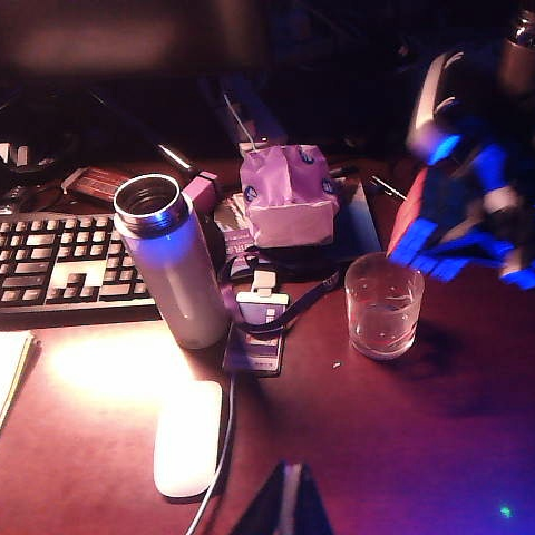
Which way is the cup near (383, 290) from the fingertips, left or right, and how far, in millimeters?
51 mm right

Along the gripper's pointing direction, how far is the fingertip plane from the cup near (383, 290), in millimeters?
~388 mm

